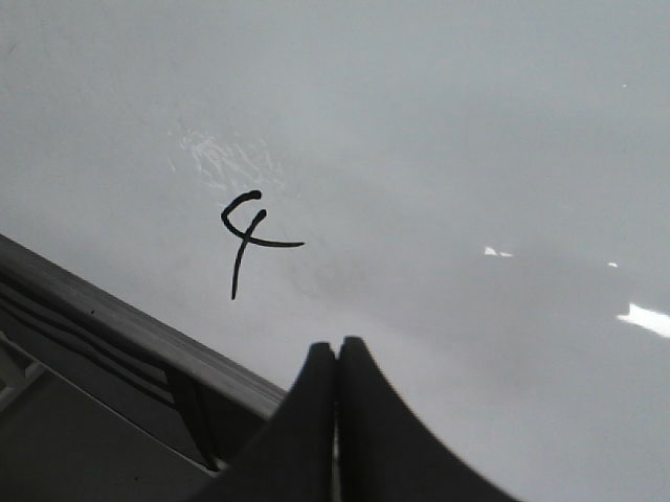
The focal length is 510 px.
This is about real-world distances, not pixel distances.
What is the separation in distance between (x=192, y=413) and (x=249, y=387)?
0.276 meters

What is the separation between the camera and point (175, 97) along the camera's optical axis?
30.8cm

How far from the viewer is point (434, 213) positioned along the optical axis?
0.254m

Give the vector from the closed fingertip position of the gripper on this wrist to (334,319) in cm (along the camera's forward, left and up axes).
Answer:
(16.0, 0.3, -1.1)

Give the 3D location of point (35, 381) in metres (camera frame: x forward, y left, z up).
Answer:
(1.145, 0.674, -0.313)

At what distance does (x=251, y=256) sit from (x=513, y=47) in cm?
17.3

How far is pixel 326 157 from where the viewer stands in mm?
274

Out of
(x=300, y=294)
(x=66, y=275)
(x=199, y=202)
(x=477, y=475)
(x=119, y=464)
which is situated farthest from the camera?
(x=119, y=464)

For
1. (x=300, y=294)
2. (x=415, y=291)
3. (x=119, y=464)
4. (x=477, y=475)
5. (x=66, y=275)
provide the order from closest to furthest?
1. (x=477, y=475)
2. (x=415, y=291)
3. (x=300, y=294)
4. (x=66, y=275)
5. (x=119, y=464)

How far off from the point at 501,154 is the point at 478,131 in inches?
0.61

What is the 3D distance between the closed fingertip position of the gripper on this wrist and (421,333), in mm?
150

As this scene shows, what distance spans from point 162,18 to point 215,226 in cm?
12.8

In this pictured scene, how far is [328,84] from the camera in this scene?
27.0cm

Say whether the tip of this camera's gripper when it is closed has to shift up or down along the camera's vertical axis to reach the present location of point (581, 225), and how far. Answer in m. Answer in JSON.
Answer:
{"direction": "up", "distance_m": 0.038}

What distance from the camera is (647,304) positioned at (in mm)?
223

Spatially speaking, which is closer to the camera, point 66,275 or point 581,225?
point 581,225

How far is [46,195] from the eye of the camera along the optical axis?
350 millimetres

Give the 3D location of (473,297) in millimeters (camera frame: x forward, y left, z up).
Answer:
(249, -65, -28)

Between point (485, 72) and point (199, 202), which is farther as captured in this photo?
point (199, 202)

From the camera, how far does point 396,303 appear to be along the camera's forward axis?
265mm

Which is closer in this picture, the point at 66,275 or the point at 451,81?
the point at 451,81

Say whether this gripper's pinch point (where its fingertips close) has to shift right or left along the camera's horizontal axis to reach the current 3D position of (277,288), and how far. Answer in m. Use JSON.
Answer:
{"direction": "left", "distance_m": 0.035}

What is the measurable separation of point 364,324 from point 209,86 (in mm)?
163

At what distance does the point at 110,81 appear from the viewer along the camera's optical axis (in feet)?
1.067

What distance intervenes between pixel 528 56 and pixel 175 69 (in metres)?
0.198

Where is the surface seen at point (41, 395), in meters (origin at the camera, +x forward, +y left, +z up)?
(1.171, 0.675, -0.353)

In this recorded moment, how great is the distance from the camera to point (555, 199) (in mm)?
233
